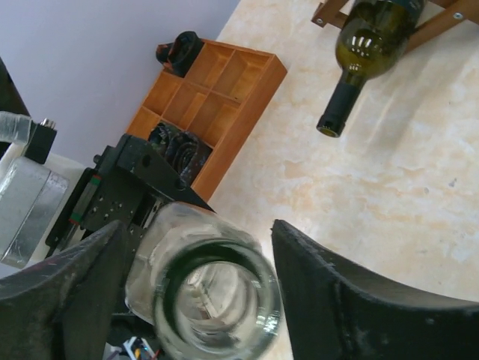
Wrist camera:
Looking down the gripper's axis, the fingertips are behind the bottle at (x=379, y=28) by 272 millimeters.
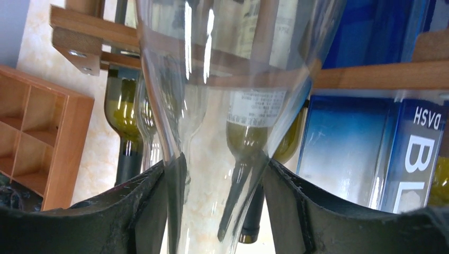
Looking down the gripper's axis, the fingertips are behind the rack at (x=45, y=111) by 208 millimeters.
